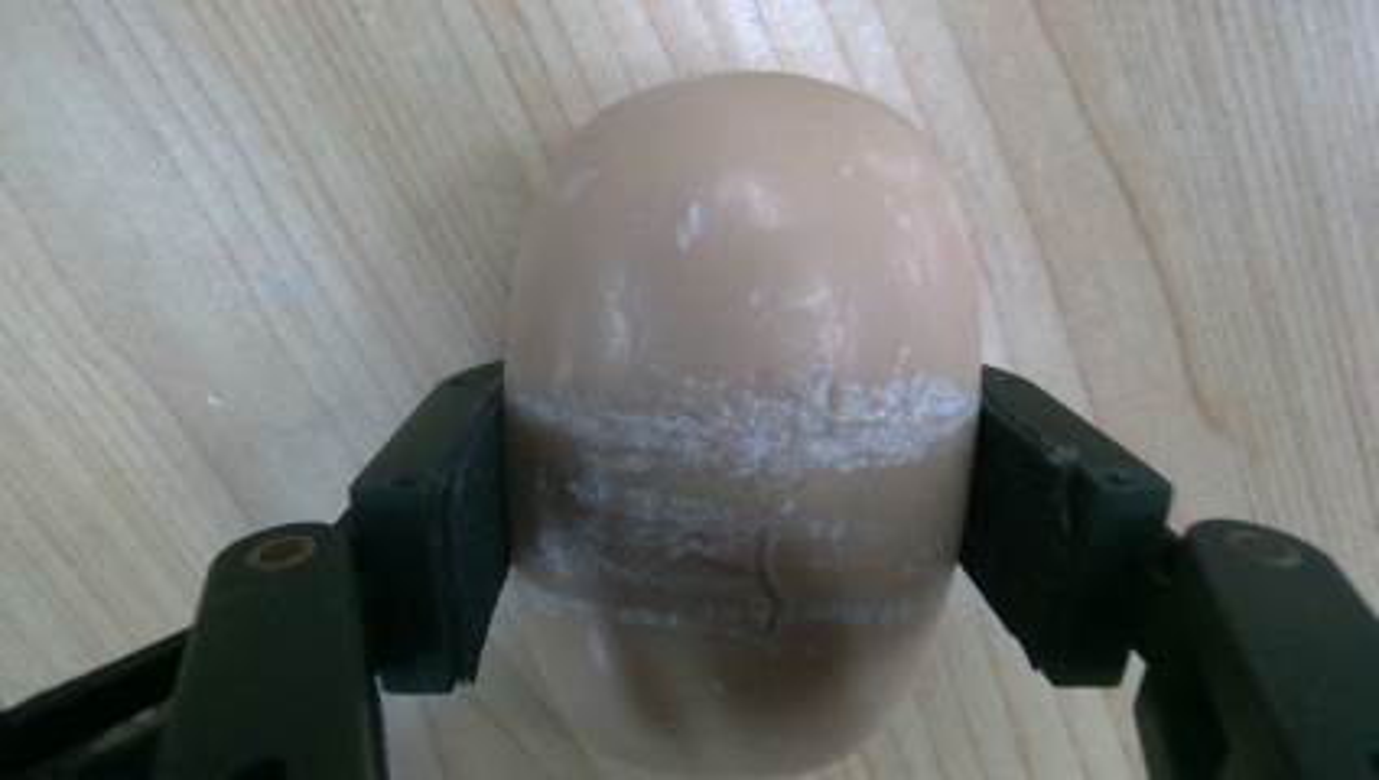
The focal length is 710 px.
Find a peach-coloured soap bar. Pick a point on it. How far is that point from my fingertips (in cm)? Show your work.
Where the fingertips would meet: pixel (744, 430), depth ≈ 11.2 cm
Peach-coloured soap bar: pixel (739, 424), depth ≈ 6.9 cm
Ahead = object depth - fingertip depth = 6.9 - 11.2 = -4.3 cm
Right of the fingertips ≈ -0.4 cm
Down from the fingertips ≈ -0.3 cm
Total distance = √(ahead² + right² + down²) = √((-4.3)² + (-0.4)² + (-0.3)²) = 4.3 cm
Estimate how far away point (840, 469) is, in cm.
7.2
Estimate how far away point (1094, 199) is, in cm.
9.8
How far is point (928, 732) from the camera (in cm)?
11.7
